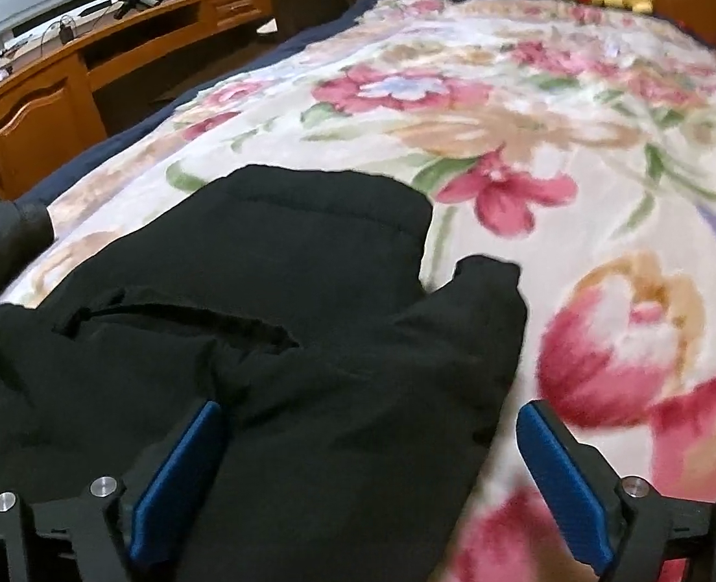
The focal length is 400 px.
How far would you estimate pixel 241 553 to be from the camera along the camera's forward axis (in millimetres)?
79

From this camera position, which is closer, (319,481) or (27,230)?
(319,481)

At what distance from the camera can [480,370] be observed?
0.420 ft

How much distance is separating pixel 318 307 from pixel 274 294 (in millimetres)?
21

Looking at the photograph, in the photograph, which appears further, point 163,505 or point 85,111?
point 85,111

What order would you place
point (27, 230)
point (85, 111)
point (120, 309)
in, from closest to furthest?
point (120, 309) < point (27, 230) < point (85, 111)

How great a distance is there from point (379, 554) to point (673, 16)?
5.162 ft

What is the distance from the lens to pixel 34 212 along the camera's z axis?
0.298 metres

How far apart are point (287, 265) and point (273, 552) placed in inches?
5.01

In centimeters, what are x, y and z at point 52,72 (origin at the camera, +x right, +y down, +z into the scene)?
(-75.1, -52.7, 68.6)

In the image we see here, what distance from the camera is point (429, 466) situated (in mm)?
109

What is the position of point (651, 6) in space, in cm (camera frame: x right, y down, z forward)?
(94.0, -92.7, 82.3)

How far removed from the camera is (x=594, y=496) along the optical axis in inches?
2.60

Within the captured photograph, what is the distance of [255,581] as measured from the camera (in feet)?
0.245

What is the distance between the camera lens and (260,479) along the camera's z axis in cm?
9.9

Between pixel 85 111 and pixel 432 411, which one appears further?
pixel 85 111

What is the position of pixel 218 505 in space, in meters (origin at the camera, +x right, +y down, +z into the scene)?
(-0.036, 0.055, 0.091)

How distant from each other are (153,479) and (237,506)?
2.5cm

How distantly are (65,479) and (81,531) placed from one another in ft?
0.269

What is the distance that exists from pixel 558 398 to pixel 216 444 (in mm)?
127

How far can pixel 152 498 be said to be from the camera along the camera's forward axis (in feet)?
0.229

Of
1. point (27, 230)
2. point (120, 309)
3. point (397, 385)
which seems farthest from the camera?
point (27, 230)

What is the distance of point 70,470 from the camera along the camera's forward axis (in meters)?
0.113
